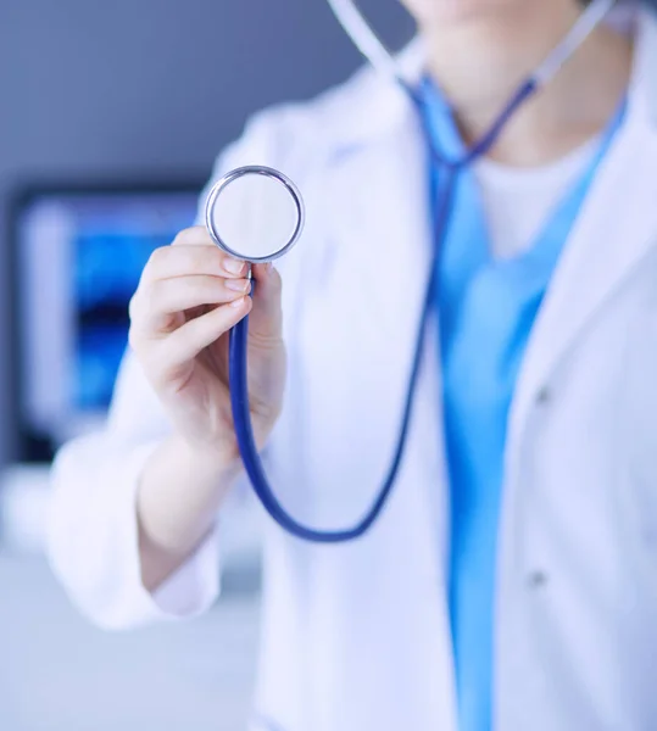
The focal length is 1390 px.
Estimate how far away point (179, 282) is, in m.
0.686
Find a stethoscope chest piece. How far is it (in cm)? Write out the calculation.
Position in the image: (255, 213)
Opposite edges: (206, 202), (302, 224)
Span in the image = sqrt((302 - 206)^2 + (224 - 202)^2) = 98 px
True span ≈ 4.6 cm
Depth = focal length * true span / span in the image = 1390 * 4.6 / 98 = 65.2 cm
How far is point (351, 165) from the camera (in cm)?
91.8
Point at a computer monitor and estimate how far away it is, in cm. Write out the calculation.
Position in the image: (81, 297)
Opposite edges: (27, 461), (117, 185)
Span in the image = sqrt((117 - 27)^2 + (461 - 185)^2) = 290 px
True span ≈ 30.8 cm
Depth = focal length * true span / span in the image = 1390 * 30.8 / 290 = 147.6 cm
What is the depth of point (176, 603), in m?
0.842
